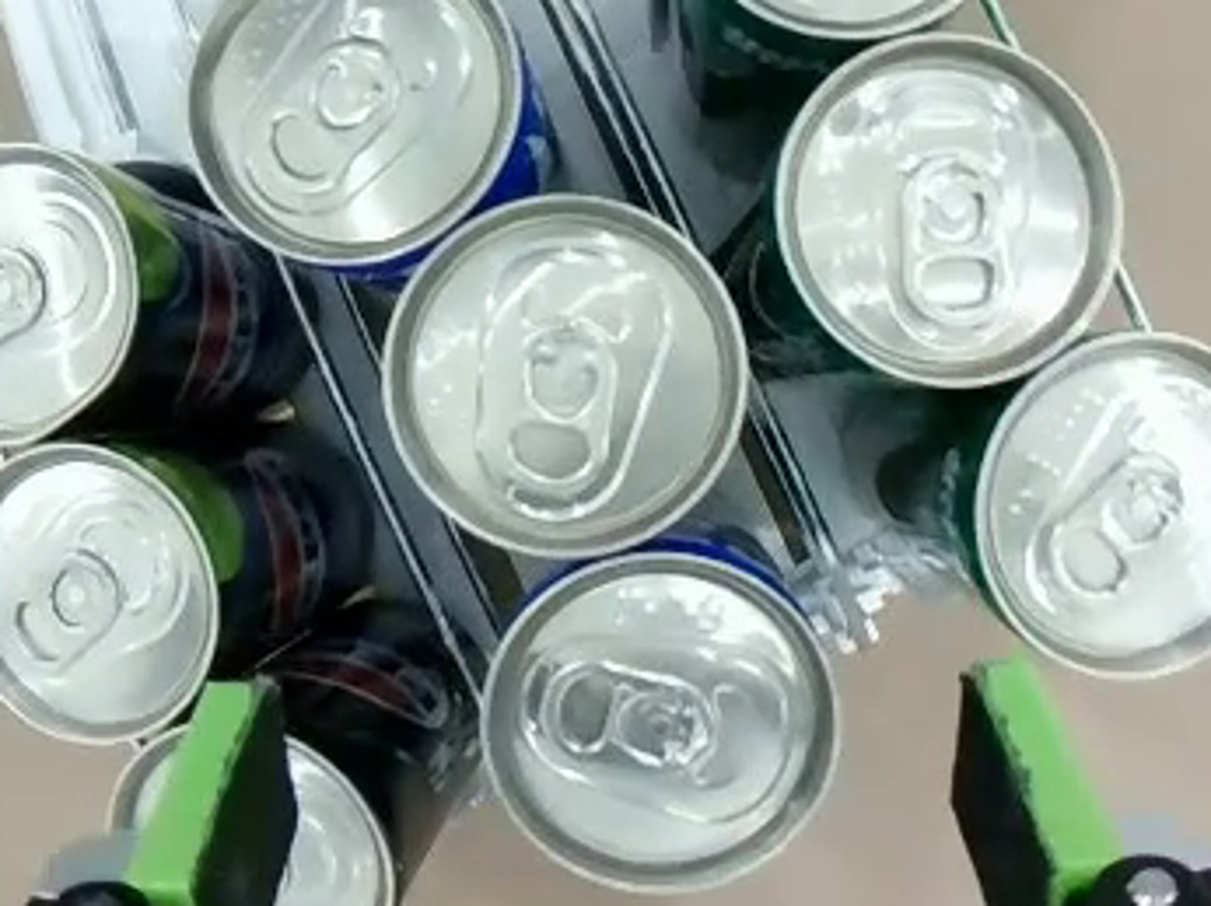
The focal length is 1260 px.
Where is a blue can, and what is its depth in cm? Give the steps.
Position in the image: (365, 99)
Opposite edges: (214, 198), (501, 16)
Apparent size = sqrt((501 - 214)**2 + (198 - 16)**2) = 340 px
Physical size ~ 5.1 cm
Depth = focal length * physical size / apparent size = 1260 * 5.1 / 340 = 18.9 cm
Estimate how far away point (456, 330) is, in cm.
17.9
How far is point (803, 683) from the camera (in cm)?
17.4
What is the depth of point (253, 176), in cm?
18.3
